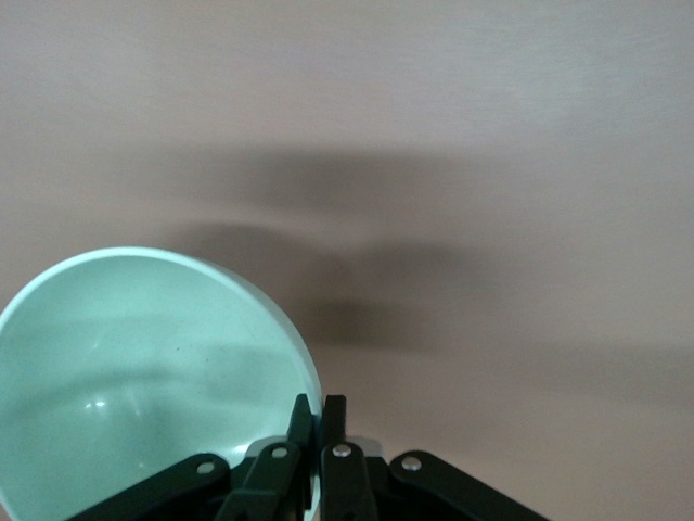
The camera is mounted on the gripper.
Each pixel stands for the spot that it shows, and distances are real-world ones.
Straight-line distance, point (24, 218) to point (317, 455): 0.257 m.
Checking point (24, 218) against the bowl at pixel (141, 369), the farther from the camera turns out to be point (24, 218).
Point (431, 240) and point (43, 458) differ in depth, and the closer of them is point (43, 458).
Measured in 3D, the distance from point (35, 323) to the bowl at pixel (141, 369) is 0.048 m.
Measured from the camera, the closer of point (628, 371) and point (317, 455) is point (317, 455).
Measured from the camera, the closer of point (35, 323) and point (65, 249) is point (35, 323).
Straight-line distance, point (43, 458) to point (431, 240): 0.196 m.
